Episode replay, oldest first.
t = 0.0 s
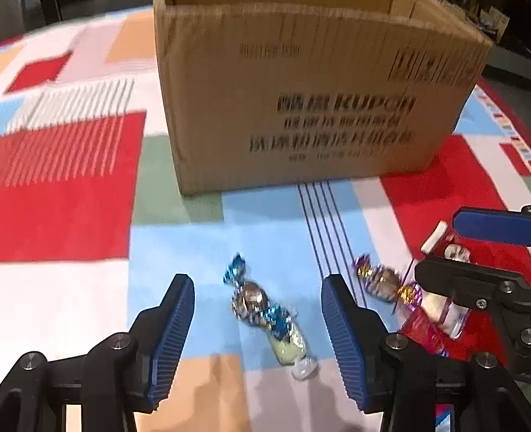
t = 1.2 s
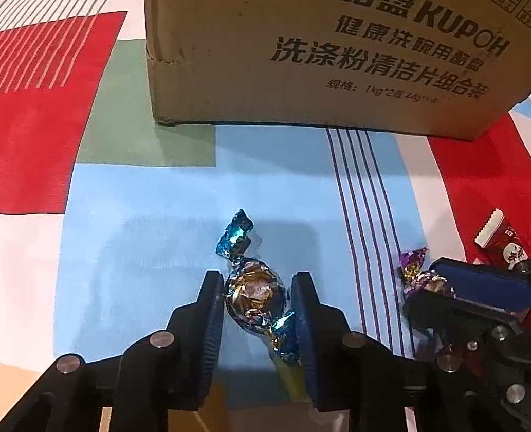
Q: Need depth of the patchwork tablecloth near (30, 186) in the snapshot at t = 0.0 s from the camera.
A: Somewhere near 9.4 inches.
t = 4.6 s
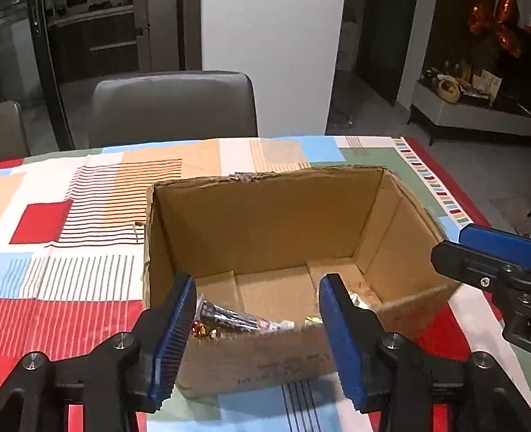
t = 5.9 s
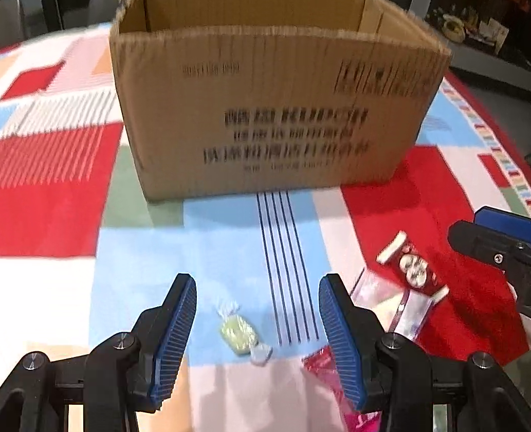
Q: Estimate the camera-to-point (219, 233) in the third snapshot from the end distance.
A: 5.5 inches.
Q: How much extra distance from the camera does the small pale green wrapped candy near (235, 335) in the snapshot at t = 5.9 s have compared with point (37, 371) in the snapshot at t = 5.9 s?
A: 5.6 inches farther.
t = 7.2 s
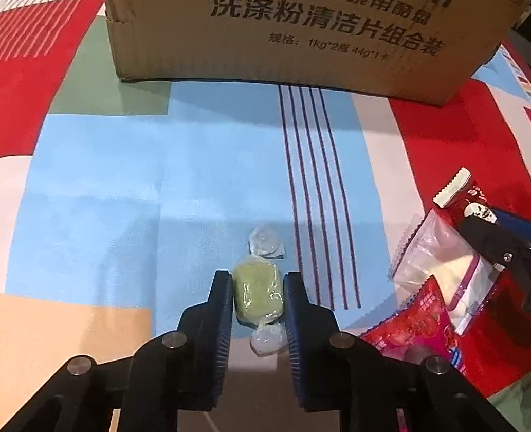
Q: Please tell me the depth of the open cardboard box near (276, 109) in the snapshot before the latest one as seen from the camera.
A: Roughly 7.8 inches from the viewpoint.
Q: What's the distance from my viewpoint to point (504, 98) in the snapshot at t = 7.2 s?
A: 10.1 inches.
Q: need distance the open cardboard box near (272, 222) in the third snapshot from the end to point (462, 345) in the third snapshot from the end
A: I'd say 11.2 inches.
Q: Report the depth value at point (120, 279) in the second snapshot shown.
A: Point (120, 279) in the second snapshot shown sits about 4.8 inches away.
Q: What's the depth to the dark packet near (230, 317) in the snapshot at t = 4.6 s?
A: 11.9 inches from the camera.
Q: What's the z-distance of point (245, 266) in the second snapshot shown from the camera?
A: 4.8 inches.
